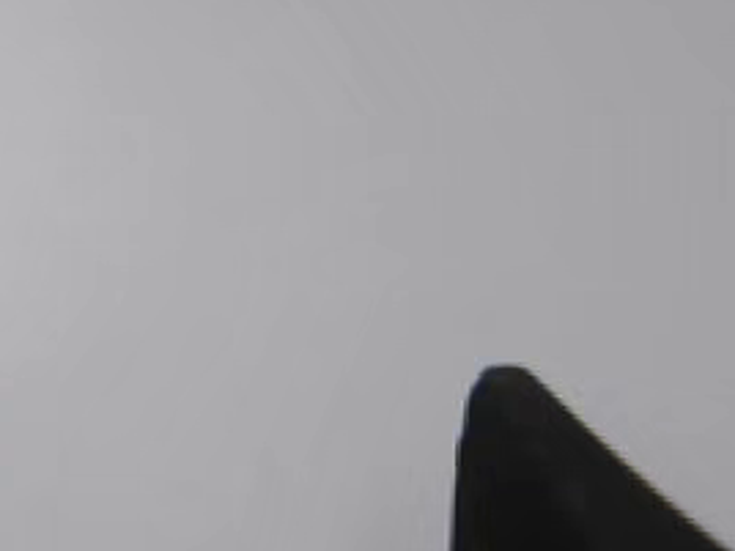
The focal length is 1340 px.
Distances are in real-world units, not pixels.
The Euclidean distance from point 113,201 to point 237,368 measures 5.4 cm.
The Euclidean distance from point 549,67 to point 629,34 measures 2.6 cm.
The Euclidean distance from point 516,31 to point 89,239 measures 13.2 cm.
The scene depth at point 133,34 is 35.4 cm.
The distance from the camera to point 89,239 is 33.4 cm.
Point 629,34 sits 38.1 cm from the camera.
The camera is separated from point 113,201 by 33.8 cm.
